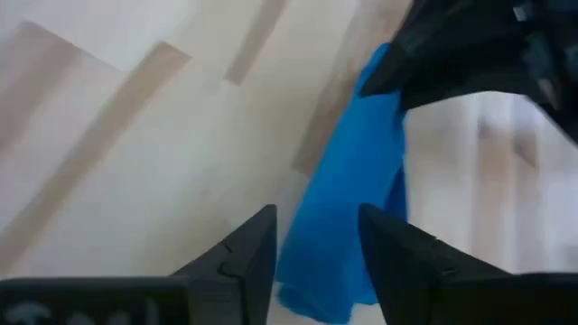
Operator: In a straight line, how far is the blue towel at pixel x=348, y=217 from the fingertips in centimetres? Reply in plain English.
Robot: The distance separating the blue towel at pixel x=348, y=217 from the fingertips is 3.1 centimeters.
